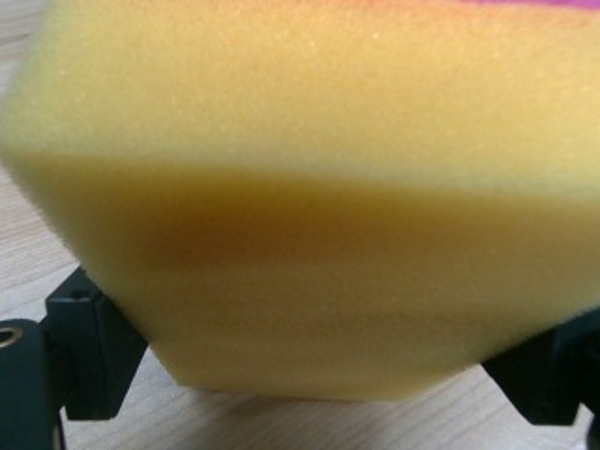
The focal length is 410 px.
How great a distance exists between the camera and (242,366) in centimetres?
8.5

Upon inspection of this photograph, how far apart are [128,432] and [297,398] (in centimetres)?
5.5

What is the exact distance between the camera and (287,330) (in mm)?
64

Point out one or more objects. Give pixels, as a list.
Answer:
- sponge [315, 188]

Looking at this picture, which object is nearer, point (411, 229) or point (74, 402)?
point (411, 229)

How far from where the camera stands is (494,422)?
0.14m

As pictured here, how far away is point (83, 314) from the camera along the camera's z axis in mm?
63

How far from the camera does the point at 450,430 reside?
138mm

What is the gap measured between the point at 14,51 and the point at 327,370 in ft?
0.79

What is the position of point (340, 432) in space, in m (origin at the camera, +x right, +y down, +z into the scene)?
(0.013, 0.067, 0.133)

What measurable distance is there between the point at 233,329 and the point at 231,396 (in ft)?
0.27

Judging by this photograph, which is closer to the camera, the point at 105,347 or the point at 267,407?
the point at 105,347

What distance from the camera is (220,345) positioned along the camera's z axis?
73 millimetres

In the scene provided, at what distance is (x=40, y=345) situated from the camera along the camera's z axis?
0.06m

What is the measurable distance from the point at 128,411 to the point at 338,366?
0.08 metres

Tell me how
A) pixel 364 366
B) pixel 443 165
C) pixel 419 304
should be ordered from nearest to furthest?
pixel 443 165 < pixel 419 304 < pixel 364 366

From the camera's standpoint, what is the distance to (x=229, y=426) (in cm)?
12.9

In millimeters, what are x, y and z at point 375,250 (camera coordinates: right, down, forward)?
(7, 3, 42)
